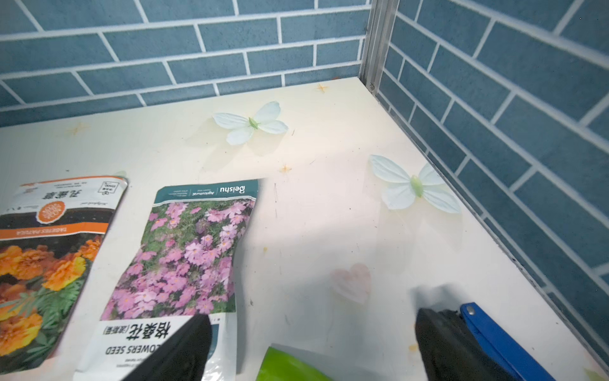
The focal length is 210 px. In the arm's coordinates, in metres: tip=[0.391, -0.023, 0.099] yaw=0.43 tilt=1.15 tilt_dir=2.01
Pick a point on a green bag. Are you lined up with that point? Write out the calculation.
Green bag: at (290, 366)
Going straight down, the gripper lands at: (308, 346)
Error right in the picture ~ -0.013 m
Error up in the picture ~ -0.012 m
Picture right, in the arm's axes = (cos(yaw), sin(yaw)) = (cos(0.43), sin(0.43)) = (0.909, 0.417)
Picture up, in the arm's axes = (-sin(yaw), cos(yaw)) = (-0.417, 0.909)
Move = error right * picture right + error up * picture up = -0.013 * (0.909, 0.417) + (-0.012) * (-0.417, 0.909) = (-0.007, -0.016) m
Goal = tip + move = (0.391, -0.023) + (-0.007, -0.016) = (0.384, -0.039) m
Length of the move = sqrt((-0.007)**2 + (-0.016)**2) = 0.017 m
Lined up (within 0.02 m)? 0.017 < 0.02, so yes
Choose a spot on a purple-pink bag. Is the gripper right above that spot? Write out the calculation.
Purple-pink bag: at (184, 257)
Going straight down, the gripper lands at: (308, 346)
Error right in the picture ~ -0.113 m
Error up in the picture ~ 0.061 m
Picture right, in the arm's axes = (cos(yaw), sin(yaw)) = (cos(0.43), sin(0.43)) = (0.909, 0.417)
Picture up, in the arm's axes = (-sin(yaw), cos(yaw)) = (-0.417, 0.909)
Move = error right * picture right + error up * picture up = -0.113 * (0.909, 0.417) + 0.061 * (-0.417, 0.909) = (-0.128, 0.008) m
Goal = tip + move = (0.391, -0.023) + (-0.128, 0.008) = (0.263, -0.015) m
Length of the move = sqrt((-0.128)**2 + 0.008**2) = 0.128 m
Lined up (within 0.02 m)? 0.128 >= 0.02, so no
